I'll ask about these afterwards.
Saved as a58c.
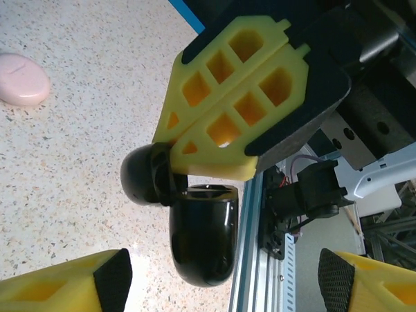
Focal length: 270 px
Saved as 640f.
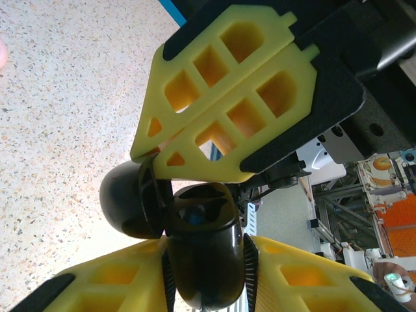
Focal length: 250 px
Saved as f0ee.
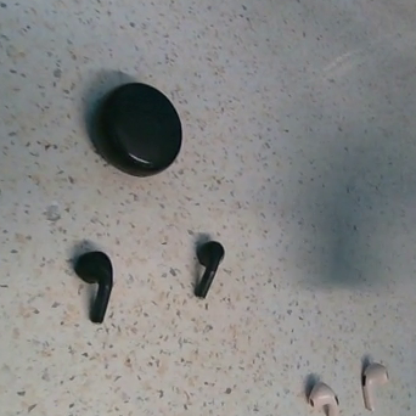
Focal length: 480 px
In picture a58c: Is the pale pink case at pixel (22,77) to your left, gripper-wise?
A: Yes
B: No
A
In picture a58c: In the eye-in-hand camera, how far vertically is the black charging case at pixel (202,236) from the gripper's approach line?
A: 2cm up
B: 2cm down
A
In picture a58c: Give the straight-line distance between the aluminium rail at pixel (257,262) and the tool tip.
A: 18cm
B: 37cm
B
